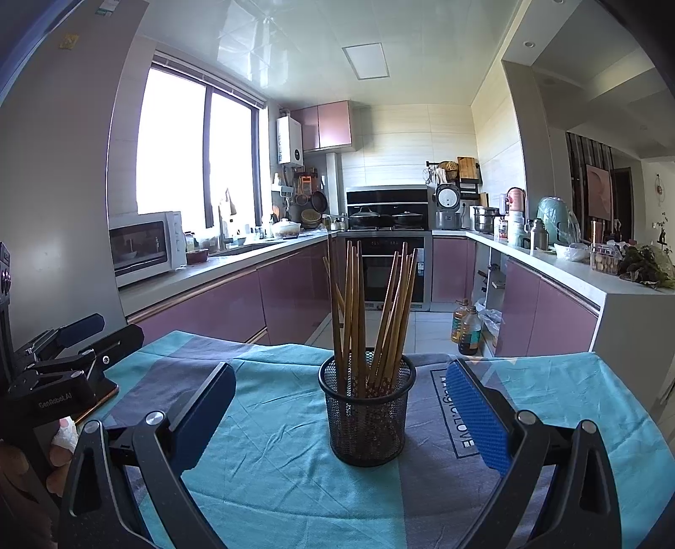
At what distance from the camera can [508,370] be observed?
32.2 cm

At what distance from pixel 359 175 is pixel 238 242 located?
65.42 inches

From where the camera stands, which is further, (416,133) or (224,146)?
(416,133)

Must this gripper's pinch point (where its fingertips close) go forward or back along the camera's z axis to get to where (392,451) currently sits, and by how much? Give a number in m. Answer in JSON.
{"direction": "forward", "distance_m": 0.087}

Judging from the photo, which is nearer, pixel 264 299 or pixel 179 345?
pixel 179 345

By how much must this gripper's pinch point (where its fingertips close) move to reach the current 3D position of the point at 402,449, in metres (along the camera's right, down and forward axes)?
(0.066, 0.127, 0.101)

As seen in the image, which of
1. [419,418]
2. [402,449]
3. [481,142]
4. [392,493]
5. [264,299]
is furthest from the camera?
[481,142]

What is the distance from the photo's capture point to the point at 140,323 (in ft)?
1.868

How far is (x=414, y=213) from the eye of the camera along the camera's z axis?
2447 millimetres

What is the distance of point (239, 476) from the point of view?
0.647ft

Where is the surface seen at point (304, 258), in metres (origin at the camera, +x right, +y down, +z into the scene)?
(-0.232, -0.234, 1.765)

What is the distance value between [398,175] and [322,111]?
43.56 inches

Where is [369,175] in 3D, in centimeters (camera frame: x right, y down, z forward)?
(34.3, -130.6, 267.4)

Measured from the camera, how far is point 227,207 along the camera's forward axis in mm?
1401

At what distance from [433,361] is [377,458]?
0.201 m

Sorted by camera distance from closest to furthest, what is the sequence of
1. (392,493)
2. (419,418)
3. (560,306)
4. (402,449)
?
(392,493), (402,449), (419,418), (560,306)

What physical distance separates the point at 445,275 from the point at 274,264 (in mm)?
1616

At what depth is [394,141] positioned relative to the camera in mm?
2489

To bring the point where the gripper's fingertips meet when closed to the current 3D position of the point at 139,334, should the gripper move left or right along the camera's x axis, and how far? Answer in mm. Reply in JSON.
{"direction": "left", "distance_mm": 136}

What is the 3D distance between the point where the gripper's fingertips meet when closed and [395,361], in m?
0.125

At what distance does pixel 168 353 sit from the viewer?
43.3cm

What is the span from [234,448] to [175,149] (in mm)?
1764

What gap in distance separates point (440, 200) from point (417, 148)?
0.679 m

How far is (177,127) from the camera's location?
121.0 cm

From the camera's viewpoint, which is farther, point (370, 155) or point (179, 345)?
point (370, 155)

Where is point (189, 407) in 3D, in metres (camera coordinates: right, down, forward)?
(-0.050, 0.039, 0.071)

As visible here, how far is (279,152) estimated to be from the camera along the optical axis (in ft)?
7.399
